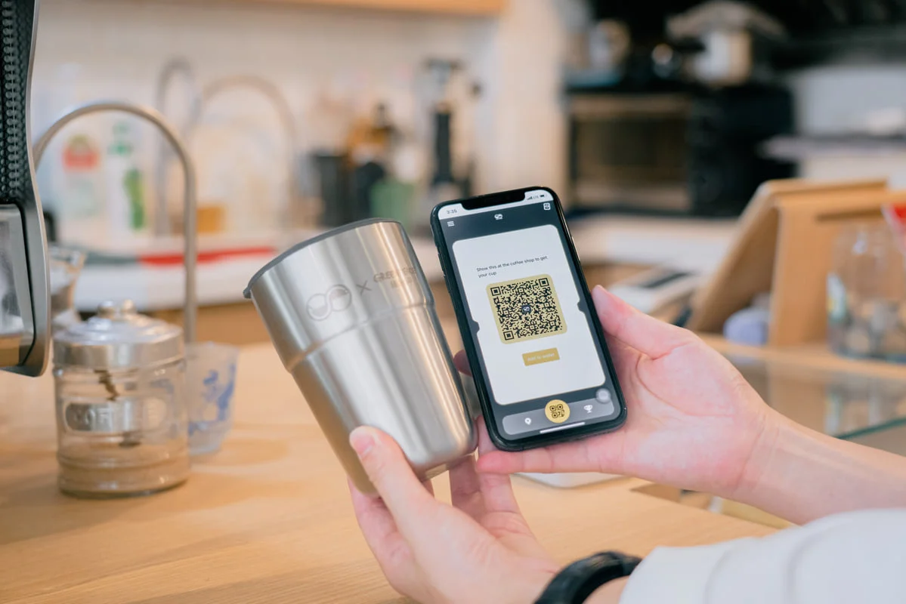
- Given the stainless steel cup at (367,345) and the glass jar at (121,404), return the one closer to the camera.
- The stainless steel cup
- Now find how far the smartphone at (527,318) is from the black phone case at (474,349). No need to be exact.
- 39 millimetres
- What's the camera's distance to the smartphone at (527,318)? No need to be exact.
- 903 millimetres
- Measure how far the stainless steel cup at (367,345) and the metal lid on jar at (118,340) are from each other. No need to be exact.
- 235 millimetres
